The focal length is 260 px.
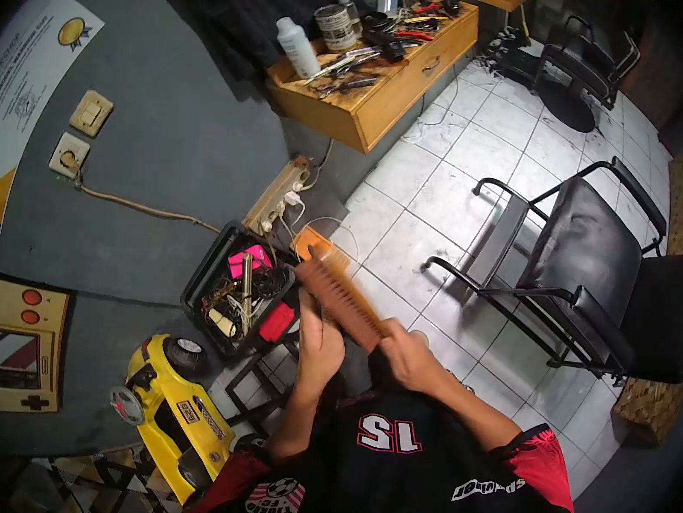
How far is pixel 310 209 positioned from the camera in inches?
45.94

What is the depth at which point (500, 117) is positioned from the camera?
4.285ft

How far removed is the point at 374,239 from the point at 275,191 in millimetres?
661

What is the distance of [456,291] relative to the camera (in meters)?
1.202

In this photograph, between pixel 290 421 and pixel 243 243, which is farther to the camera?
pixel 243 243

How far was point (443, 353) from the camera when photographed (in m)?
1.144

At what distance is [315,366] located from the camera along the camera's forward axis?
283 millimetres

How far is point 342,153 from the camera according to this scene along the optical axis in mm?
1310

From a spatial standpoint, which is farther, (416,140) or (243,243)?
(416,140)

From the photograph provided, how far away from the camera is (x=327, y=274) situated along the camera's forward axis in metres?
0.257

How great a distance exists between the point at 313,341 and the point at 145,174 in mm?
866

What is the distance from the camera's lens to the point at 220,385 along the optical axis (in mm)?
1426

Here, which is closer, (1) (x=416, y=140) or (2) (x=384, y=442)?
(2) (x=384, y=442)

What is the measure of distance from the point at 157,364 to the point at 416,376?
80.7cm

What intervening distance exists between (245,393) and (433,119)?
6.795 ft

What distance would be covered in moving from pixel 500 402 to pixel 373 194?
1.337 meters

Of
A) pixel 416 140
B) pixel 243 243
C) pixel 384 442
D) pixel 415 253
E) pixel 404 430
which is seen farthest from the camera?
pixel 416 140

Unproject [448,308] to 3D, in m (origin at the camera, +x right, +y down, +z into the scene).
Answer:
(0.525, 0.253, 1.195)

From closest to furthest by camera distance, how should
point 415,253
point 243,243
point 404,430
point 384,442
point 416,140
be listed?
1. point 384,442
2. point 404,430
3. point 243,243
4. point 415,253
5. point 416,140

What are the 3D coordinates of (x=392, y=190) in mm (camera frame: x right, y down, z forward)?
(289, -374, 1431)

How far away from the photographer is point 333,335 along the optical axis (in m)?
0.284

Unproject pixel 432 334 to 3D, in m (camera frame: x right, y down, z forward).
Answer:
(0.441, 0.372, 1.180)

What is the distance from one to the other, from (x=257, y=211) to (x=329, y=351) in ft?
2.300
